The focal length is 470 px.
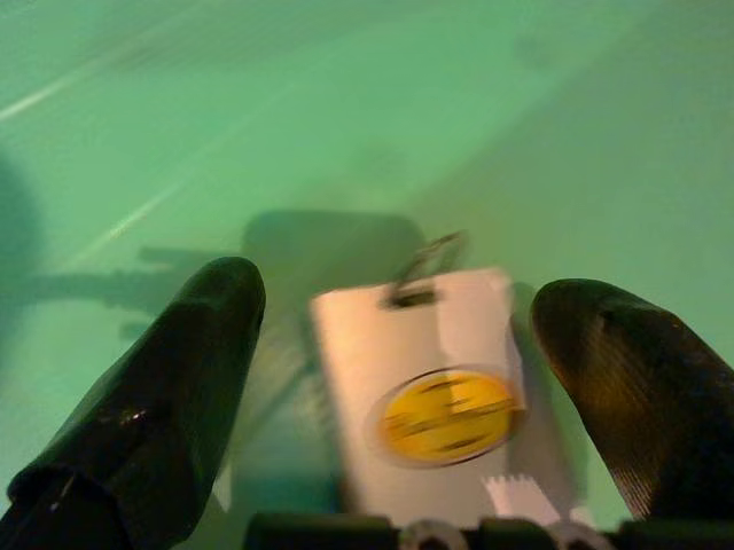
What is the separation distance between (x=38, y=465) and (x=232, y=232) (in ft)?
0.253

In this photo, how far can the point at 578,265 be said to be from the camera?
0.133 m

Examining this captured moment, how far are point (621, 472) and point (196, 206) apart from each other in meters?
0.113

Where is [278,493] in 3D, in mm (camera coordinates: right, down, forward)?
(-19, 47, 96)

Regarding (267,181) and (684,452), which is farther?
(267,181)

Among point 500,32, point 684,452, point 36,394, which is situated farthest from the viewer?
point 500,32

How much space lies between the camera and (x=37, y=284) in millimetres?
110

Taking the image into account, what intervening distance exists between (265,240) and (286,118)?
43mm

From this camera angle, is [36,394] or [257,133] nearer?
[36,394]

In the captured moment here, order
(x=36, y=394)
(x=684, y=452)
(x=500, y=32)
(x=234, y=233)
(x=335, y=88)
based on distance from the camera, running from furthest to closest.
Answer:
(x=500, y=32)
(x=335, y=88)
(x=234, y=233)
(x=36, y=394)
(x=684, y=452)

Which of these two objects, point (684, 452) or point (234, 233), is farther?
point (234, 233)

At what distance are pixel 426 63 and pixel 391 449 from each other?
13.1 cm

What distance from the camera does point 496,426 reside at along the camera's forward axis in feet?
0.321

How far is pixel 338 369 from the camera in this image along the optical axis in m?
0.098

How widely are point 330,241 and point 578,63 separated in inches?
5.00

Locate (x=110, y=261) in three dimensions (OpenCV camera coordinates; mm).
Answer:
(-64, -2, 115)

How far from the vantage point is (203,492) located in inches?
2.73

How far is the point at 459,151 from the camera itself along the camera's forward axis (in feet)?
0.489

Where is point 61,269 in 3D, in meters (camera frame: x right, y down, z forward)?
(-0.074, 0.000, 0.113)

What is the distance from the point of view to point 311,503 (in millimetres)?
96

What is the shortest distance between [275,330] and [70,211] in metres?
0.062

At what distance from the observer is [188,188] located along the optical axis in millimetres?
128

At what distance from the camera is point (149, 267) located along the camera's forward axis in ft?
0.382
